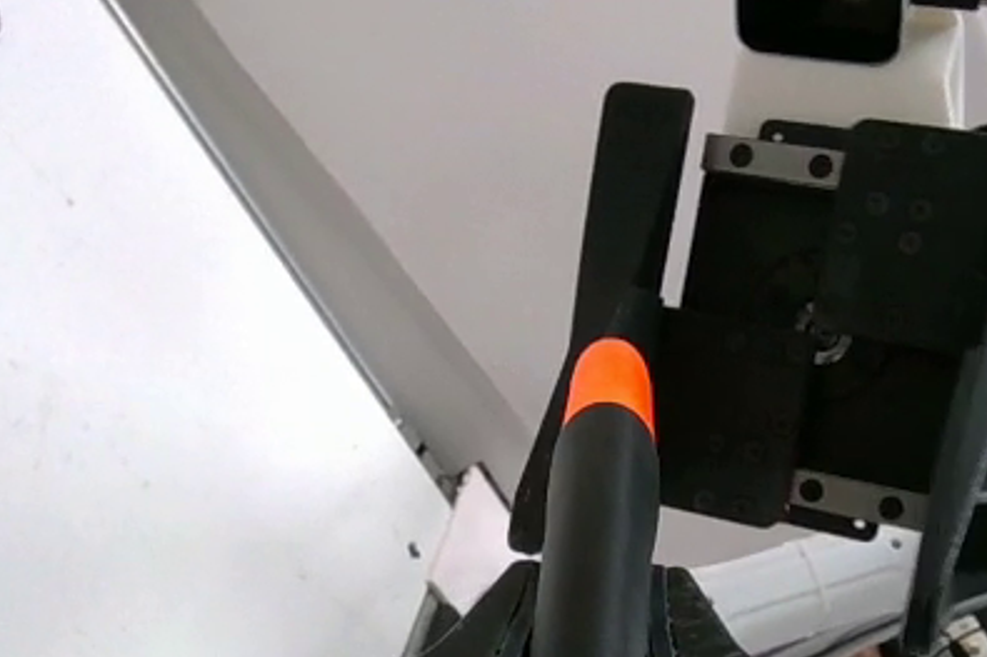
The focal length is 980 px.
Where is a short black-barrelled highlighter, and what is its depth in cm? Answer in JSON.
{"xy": [590, 613], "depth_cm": 10.8}
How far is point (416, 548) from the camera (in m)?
0.69
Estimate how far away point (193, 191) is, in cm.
62.1
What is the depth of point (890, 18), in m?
0.23
